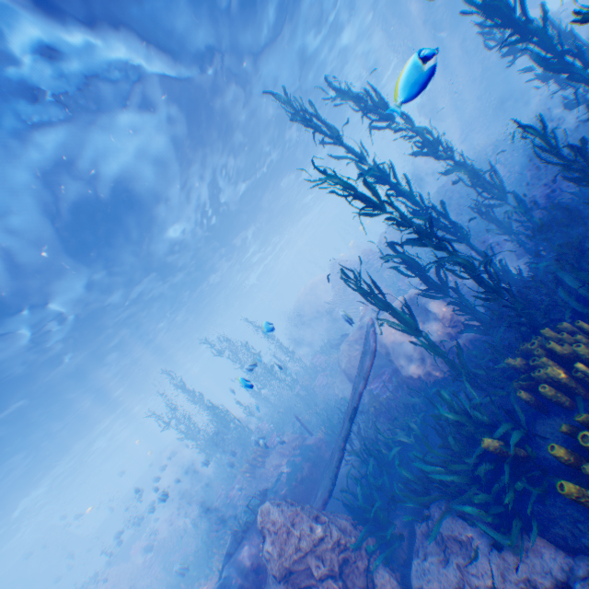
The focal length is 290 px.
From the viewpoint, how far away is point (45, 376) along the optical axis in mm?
16141

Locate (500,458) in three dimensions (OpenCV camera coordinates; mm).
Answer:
(3154, 2519, 4516)

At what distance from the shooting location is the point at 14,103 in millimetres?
6984

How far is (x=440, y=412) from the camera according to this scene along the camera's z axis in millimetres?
5773

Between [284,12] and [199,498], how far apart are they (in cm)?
3410

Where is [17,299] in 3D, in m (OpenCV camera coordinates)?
(-10.33, 0.19, 10.97)

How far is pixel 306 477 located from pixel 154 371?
99.1 ft

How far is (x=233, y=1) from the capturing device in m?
9.97

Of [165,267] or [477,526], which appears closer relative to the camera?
[477,526]

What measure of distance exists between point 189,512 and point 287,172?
31623mm

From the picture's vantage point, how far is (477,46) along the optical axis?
1838cm

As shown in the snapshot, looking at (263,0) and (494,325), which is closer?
(494,325)

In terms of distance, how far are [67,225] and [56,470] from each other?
31.7 metres

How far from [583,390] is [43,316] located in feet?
56.5

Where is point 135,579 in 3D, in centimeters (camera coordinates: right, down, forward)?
(-905, 1625, 1680)

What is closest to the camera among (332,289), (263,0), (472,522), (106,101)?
(472,522)

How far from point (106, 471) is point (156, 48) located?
69.9m

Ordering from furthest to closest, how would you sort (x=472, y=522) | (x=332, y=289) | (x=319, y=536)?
1. (x=332, y=289)
2. (x=319, y=536)
3. (x=472, y=522)

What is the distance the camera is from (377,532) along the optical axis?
6266mm

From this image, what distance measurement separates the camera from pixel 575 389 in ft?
13.4

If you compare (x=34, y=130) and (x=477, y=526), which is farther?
(x=34, y=130)

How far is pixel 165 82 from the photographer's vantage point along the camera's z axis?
32.6ft

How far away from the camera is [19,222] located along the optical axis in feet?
29.7
